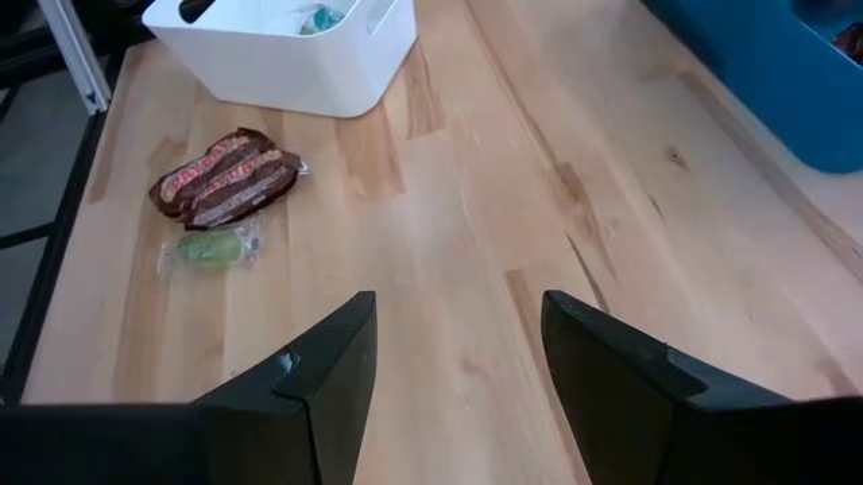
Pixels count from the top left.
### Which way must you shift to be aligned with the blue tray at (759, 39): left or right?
I'd say right.

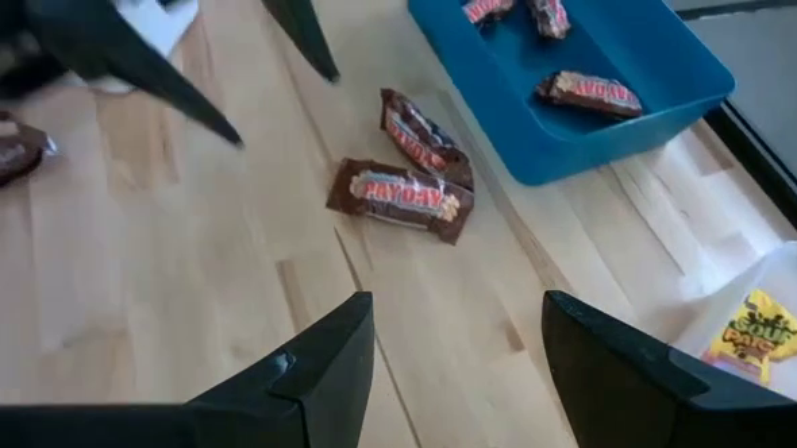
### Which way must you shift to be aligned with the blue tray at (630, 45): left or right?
I'd say right.

